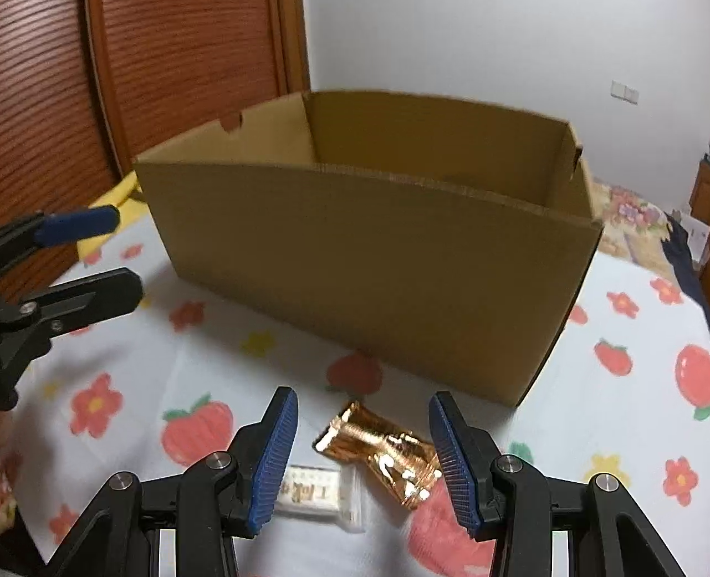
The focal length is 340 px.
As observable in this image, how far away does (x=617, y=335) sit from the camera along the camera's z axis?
20.6 centimetres

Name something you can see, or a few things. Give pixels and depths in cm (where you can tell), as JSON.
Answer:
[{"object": "gold foil snack", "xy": [381, 451], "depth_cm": 14.7}, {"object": "box", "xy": [372, 263], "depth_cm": 15.8}, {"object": "wooden slatted door", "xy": [162, 52], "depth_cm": 64.7}, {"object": "clear-wrapped white snack", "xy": [320, 495]}]

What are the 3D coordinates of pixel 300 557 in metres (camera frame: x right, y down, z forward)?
(-0.027, 0.124, 0.120)

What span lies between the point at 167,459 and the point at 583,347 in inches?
11.16

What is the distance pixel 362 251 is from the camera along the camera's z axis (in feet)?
0.51

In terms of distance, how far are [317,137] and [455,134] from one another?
0.561ft

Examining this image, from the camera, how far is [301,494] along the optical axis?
0.13m

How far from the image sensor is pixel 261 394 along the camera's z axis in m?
0.20

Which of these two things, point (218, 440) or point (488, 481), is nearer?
point (488, 481)

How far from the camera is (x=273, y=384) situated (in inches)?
7.90

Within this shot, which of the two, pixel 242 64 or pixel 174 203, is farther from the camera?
pixel 242 64

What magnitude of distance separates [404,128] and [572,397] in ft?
0.98

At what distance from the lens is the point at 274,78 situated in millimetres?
1076

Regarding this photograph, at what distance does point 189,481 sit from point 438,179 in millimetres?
351

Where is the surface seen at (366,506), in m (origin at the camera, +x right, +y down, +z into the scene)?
(0.005, 0.105, 0.140)

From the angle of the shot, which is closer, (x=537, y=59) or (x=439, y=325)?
(x=439, y=325)

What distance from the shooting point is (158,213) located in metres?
0.24

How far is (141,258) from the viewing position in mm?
331
